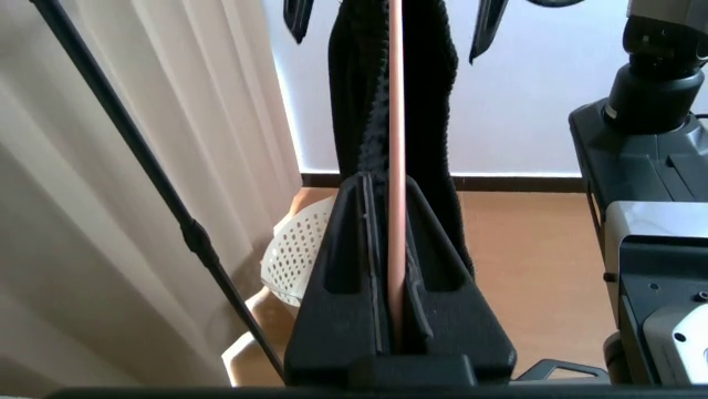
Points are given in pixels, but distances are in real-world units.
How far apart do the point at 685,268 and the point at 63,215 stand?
2.811ft

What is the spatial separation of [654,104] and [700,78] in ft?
0.15

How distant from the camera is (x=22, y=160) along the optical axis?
52.5 cm

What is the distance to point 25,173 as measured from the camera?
531 millimetres

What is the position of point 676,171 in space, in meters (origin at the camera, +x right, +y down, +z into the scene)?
(0.381, -0.033, 0.412)

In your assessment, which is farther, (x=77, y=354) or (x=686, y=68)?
(x=77, y=354)

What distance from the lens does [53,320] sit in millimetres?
580

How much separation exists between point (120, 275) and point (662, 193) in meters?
0.88

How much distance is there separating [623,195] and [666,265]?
0.277 ft

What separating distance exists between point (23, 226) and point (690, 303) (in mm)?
851

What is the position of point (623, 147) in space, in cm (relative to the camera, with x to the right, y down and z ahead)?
(34.2, -6.5, 44.2)

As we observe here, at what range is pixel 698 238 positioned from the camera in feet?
1.20

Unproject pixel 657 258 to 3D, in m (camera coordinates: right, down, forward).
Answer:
(0.330, 0.063, 0.379)

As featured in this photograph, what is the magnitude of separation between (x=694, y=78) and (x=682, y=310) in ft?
0.83

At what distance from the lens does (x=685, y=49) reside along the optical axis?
36.4 cm

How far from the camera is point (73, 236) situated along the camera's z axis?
2.004 ft

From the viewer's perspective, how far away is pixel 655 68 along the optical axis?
1.291ft

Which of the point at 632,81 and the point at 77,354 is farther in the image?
the point at 77,354

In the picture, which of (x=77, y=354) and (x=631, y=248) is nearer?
(x=631, y=248)

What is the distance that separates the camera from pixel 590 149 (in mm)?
458

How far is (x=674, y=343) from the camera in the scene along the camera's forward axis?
1.020ft
